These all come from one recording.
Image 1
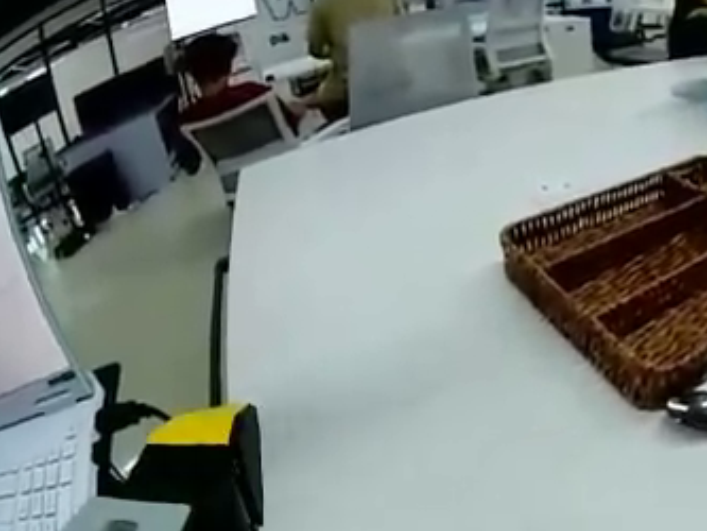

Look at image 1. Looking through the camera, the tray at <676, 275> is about 0.333 m away.
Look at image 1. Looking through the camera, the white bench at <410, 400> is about 0.371 m away.
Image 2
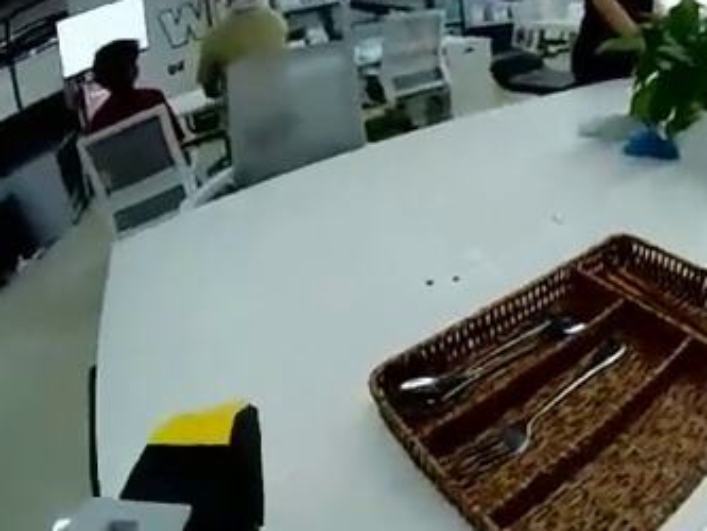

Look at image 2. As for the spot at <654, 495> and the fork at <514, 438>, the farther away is the fork at <514, 438>.
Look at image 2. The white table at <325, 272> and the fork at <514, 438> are 0.368 m apart.
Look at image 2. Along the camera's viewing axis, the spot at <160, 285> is 0.712 m out.
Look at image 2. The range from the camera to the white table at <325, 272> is 0.637 m.
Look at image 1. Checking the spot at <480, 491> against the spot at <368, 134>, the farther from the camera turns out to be the spot at <368, 134>.
